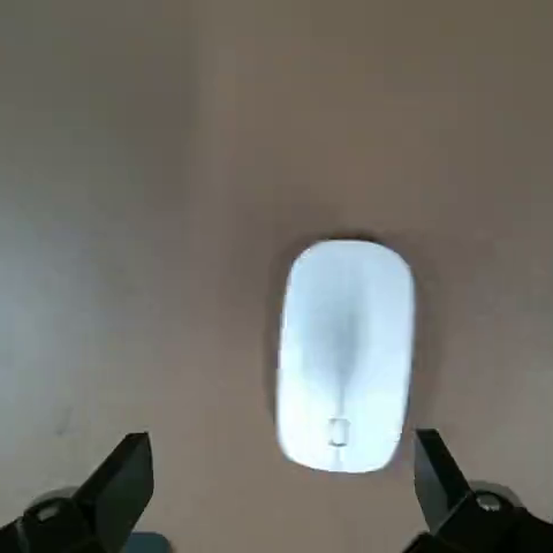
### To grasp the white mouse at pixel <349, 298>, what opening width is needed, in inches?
2.5 inches

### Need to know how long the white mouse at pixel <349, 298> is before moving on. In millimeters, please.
115 millimeters

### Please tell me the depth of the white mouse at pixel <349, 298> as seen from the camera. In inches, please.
8.3 inches

